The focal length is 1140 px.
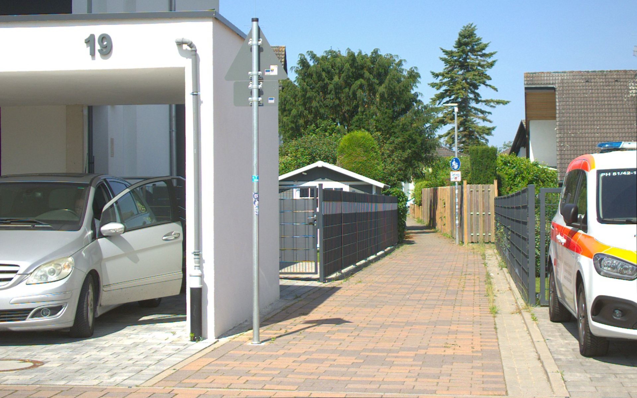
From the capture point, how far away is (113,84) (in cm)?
1205

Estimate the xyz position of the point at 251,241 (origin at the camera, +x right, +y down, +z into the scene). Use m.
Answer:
(-0.69, 0.50, 12.27)

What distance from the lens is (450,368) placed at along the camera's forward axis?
917cm

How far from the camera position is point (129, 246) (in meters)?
11.3

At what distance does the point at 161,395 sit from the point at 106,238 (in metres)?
4.36

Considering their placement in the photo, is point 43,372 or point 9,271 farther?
point 9,271

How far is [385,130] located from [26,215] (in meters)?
30.2

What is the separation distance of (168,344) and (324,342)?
1498 millimetres

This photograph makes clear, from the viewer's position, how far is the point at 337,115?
46395 millimetres

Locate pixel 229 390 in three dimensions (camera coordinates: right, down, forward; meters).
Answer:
(-0.60, 1.35, 7.90)

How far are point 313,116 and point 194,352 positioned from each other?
36.7 meters

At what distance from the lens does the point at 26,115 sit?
15.3m

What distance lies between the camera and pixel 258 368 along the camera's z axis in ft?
29.7

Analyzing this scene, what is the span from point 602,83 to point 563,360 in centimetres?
5261

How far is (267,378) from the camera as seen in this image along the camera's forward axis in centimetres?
840

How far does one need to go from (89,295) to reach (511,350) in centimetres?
389

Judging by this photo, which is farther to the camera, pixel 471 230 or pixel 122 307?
pixel 471 230

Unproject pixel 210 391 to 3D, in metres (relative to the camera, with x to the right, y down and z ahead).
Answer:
(-0.74, 1.36, 7.93)

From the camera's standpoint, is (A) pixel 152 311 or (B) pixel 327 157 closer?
(A) pixel 152 311

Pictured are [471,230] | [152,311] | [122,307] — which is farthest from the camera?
[471,230]

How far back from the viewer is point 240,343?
34.4ft

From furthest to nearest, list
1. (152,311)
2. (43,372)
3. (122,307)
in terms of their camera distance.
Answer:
(152,311) → (122,307) → (43,372)

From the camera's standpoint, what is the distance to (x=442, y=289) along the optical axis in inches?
690
